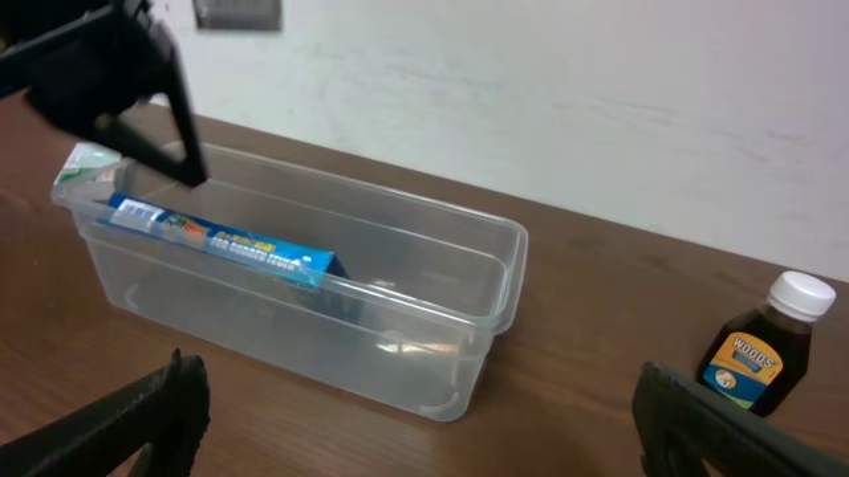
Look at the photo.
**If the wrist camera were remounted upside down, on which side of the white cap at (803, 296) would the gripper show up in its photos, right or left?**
Right

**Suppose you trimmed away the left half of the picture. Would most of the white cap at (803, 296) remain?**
Yes

